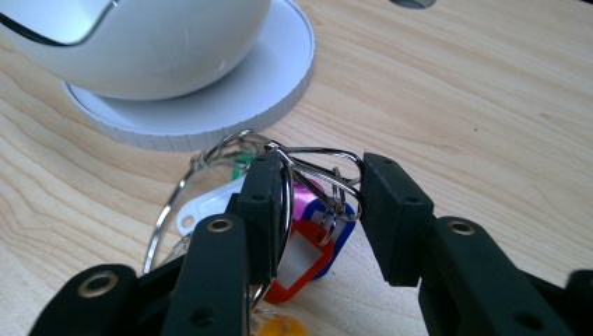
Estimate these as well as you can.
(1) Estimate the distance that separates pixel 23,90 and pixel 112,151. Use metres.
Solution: 0.086 m
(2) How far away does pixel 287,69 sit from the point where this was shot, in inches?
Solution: 7.8 in
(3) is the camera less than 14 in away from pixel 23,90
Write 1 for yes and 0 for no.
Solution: 1
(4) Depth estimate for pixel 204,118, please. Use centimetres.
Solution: 17.3 cm
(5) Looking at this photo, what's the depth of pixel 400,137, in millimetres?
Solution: 190 mm
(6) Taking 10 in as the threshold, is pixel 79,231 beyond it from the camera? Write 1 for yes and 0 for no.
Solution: 0
